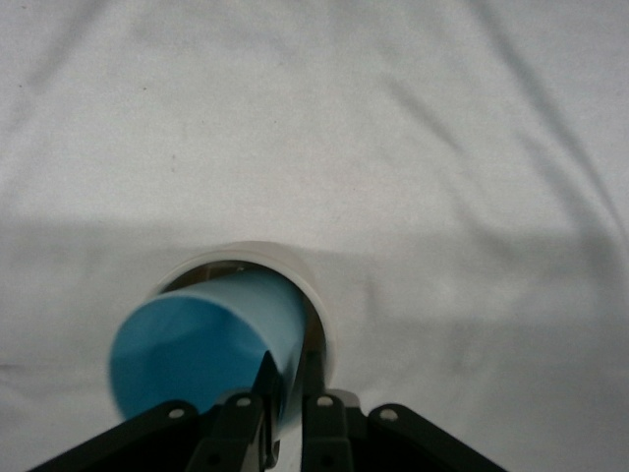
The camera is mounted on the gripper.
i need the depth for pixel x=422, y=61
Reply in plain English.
Somewhere near 9.7 inches.
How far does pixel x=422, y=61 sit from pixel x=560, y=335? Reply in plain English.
About 8.4 inches, straight-line.
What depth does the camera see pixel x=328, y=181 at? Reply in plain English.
The depth is 9.9 inches.
